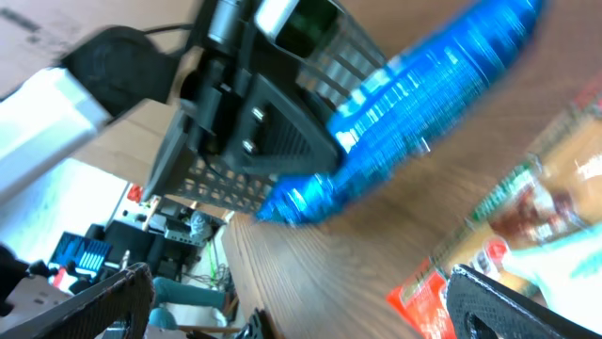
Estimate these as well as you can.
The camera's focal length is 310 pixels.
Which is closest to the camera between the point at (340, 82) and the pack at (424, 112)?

The pack at (424, 112) is in front.

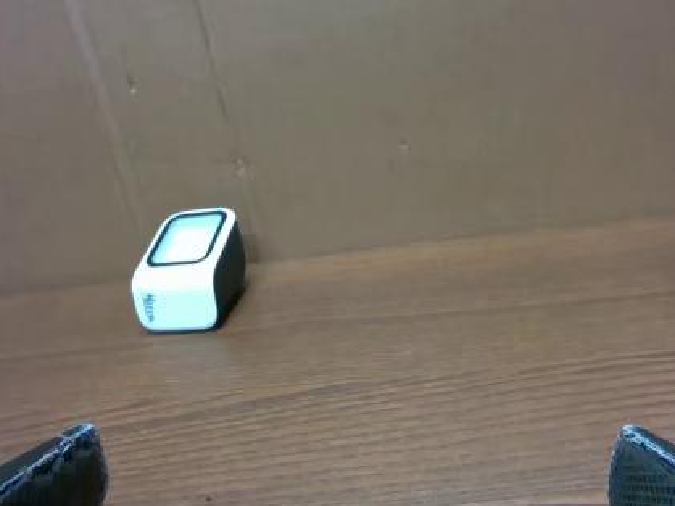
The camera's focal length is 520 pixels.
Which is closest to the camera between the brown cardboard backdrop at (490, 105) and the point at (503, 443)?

The point at (503, 443) is in front.

